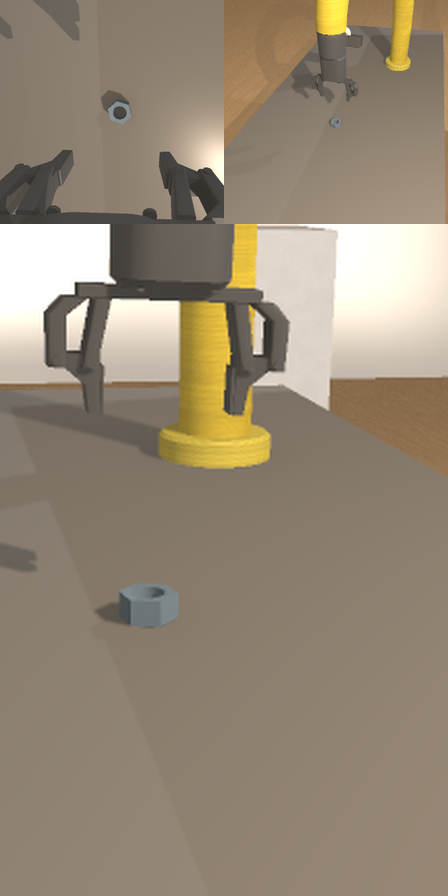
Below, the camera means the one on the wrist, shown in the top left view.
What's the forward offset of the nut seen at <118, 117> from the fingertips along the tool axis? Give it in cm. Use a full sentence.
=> Ignoring sideways offset, the nut seen at <118, 117> is ahead of the fingertips along the gripper's pointing direction by 9.8 cm.
